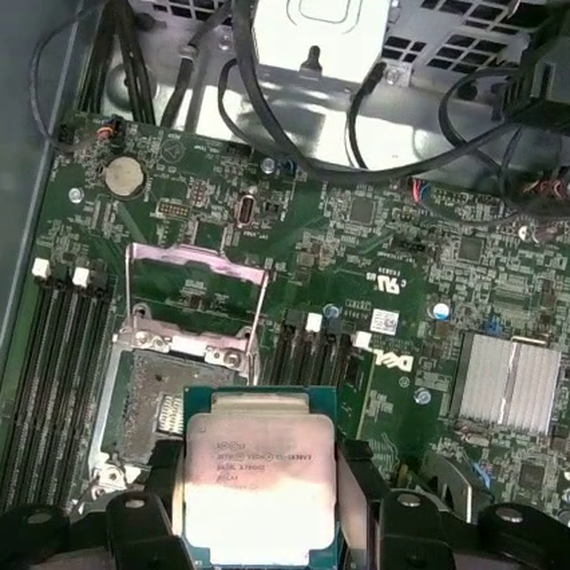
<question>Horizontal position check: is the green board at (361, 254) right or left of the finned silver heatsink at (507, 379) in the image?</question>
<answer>left</answer>
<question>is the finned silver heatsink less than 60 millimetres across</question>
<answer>Yes</answer>
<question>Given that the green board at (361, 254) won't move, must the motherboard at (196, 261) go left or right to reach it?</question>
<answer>right</answer>
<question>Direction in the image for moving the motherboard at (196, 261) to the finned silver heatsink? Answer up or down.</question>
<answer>down</answer>
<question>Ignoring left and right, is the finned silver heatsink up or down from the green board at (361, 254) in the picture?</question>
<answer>down</answer>
